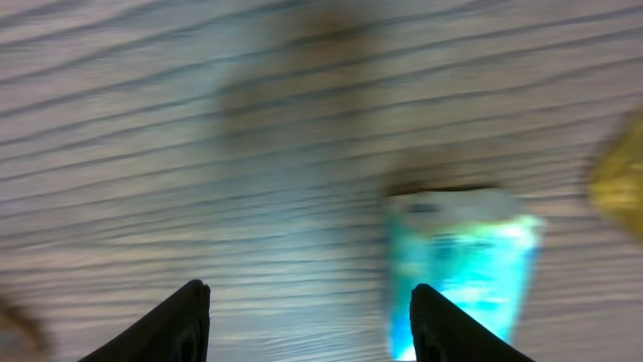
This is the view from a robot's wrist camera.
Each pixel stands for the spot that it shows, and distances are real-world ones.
Please determine how far apart the point at [277, 267] and the point at [237, 240] are. Answer: 2.3 centimetres
I'd like the distance from the camera to the point at [437, 23]. Answer: 10.7 centimetres
Checking: how far is the point at [237, 240] from my camera right now? Answer: 14.3 centimetres
Depth of the point at [488, 246] from the viewer? Answer: 11.4 centimetres
how far the point at [434, 170] from the point at [38, 192] Answer: 15.9 centimetres
Using depth, how far is the point at [488, 246] from the point at [624, 150]? Answer: 7.1 centimetres
